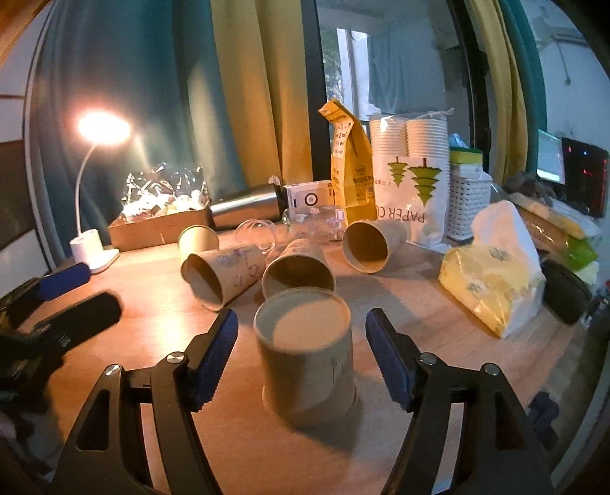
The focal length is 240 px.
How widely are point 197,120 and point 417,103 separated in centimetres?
130.3

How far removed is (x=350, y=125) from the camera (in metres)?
0.396

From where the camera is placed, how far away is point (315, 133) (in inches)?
21.49

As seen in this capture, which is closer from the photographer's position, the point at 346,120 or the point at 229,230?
the point at 346,120

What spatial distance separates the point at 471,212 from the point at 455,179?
0.066 metres

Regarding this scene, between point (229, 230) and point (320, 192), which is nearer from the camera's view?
point (229, 230)

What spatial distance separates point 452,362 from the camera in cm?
15.6

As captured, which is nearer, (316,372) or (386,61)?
(316,372)

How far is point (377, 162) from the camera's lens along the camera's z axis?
0.372 meters

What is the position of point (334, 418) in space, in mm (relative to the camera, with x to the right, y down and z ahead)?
(22, 115, 130)

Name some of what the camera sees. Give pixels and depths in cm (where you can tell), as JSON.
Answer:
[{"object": "lit desk lamp", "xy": [90, 248]}, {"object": "steel flask", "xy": [248, 206], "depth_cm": 49.6}, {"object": "cardboard box", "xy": [153, 229], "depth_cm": 44.6}, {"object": "wooden table", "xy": [400, 305], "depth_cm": 24.0}, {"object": "yellow tissue pack", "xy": [492, 278], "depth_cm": 18.3}, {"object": "cup", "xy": [309, 356], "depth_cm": 10.2}]

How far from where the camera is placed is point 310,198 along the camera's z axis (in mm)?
560

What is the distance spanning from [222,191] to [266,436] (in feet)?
1.665

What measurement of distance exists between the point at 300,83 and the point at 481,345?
57.5 cm

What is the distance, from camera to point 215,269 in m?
0.231

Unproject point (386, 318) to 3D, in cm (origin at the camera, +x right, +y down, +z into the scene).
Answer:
(4.0, 3.3, 10.5)

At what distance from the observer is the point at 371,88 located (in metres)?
1.353

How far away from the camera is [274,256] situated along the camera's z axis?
0.364 meters
